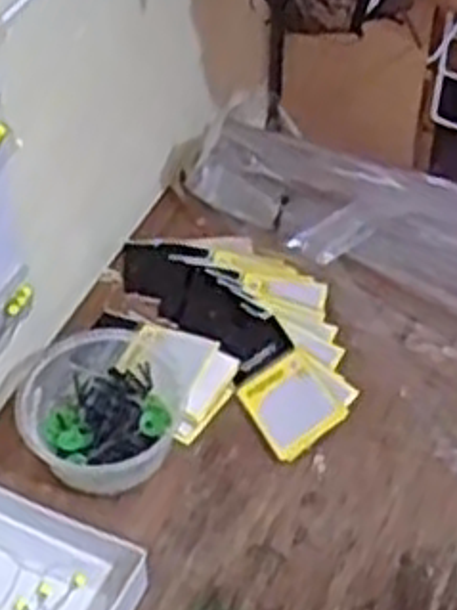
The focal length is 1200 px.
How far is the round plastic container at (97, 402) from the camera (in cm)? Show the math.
Endpoints: (97, 327), (97, 496)
True span ≈ 10.6 cm
Span in the image = 496 − 327 = 169 px
Depth = focal length × true span ÷ span in the image = 1200 × 10.6 ÷ 169 = 75.3 cm
